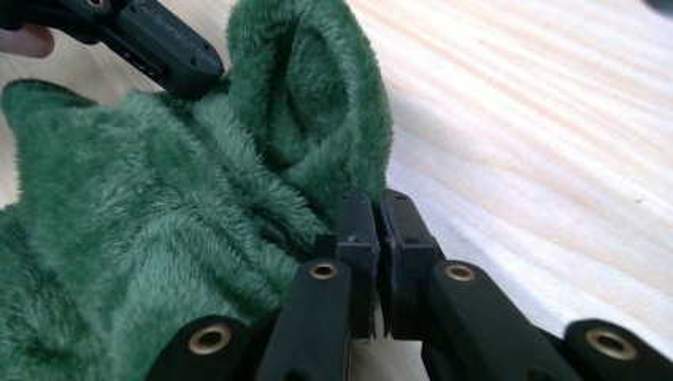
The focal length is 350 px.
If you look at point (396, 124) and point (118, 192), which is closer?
point (118, 192)

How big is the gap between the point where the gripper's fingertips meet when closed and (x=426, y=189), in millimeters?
47

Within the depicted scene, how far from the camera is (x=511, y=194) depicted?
142 mm

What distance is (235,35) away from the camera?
0.347 feet

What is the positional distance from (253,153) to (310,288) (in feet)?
0.216

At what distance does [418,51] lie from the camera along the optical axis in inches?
7.27

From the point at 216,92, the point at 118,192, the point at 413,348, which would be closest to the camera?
the point at 118,192

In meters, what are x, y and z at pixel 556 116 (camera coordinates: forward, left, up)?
(0.156, -0.100, 0.033)

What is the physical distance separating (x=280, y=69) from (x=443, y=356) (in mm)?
96

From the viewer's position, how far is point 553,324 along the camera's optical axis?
0.119 metres

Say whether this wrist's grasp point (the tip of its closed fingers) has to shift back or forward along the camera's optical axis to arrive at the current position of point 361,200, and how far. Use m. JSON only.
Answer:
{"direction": "back", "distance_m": 0.022}

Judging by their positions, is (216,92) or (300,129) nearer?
(300,129)

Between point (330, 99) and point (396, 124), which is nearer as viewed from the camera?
point (330, 99)

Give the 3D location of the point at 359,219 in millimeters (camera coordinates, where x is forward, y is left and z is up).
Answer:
(81, -6, -7)

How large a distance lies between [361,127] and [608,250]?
10.7 centimetres

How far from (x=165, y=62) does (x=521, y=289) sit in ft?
0.544

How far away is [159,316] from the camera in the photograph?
3.01 inches

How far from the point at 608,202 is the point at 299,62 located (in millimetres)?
130

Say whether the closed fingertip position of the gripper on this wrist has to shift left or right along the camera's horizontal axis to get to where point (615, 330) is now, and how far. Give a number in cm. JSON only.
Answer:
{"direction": "right", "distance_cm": 3.7}

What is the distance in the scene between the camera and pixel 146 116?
11.4cm

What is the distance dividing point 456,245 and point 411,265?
0.231 ft

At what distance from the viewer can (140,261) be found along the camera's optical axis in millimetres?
84

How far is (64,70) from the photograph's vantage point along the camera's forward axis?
21.7 centimetres

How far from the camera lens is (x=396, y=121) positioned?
16.6cm

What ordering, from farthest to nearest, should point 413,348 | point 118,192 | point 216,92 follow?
point 216,92
point 413,348
point 118,192

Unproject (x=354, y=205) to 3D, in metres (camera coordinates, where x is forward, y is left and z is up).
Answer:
(0.088, -0.005, -0.004)

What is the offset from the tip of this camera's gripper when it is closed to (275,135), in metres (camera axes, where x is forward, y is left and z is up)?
(0.014, 0.031, 0.027)
